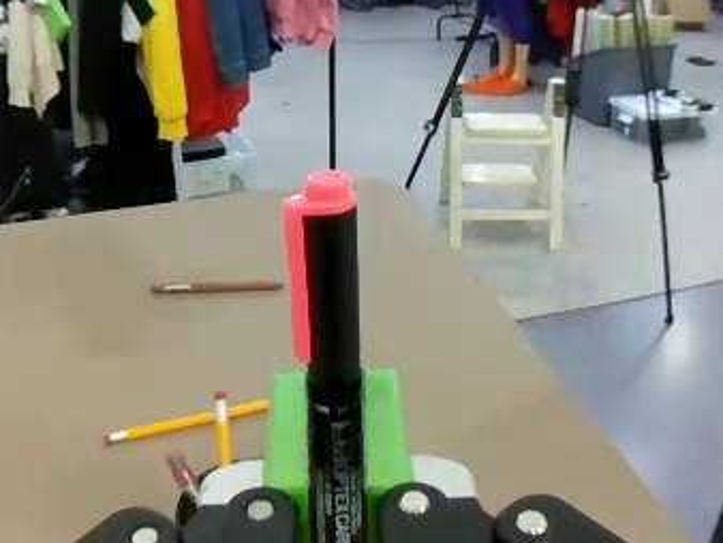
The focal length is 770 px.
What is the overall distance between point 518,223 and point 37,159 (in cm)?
192.4

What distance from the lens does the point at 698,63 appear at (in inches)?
221.00

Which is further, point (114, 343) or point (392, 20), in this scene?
point (392, 20)

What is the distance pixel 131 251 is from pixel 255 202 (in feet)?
0.629

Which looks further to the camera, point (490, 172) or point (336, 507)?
point (490, 172)

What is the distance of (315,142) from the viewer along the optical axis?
3.814 meters

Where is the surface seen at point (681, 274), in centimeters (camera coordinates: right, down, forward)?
(118.0, 2.6, 271.0)

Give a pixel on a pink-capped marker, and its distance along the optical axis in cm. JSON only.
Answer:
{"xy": [330, 317], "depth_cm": 12.9}

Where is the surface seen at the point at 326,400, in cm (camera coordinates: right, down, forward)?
(-0.6, 2.2, 13.3)

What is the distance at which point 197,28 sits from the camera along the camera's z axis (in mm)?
1859

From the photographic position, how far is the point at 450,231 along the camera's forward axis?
9.410 feet

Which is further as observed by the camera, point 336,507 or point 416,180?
point 416,180

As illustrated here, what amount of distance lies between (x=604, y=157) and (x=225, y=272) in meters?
3.227

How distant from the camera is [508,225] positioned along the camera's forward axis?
306.7 centimetres

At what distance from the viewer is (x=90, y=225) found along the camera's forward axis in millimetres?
954

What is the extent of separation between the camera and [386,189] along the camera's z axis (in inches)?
41.10

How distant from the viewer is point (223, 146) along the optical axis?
3419 mm

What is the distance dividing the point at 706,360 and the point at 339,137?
224.4cm
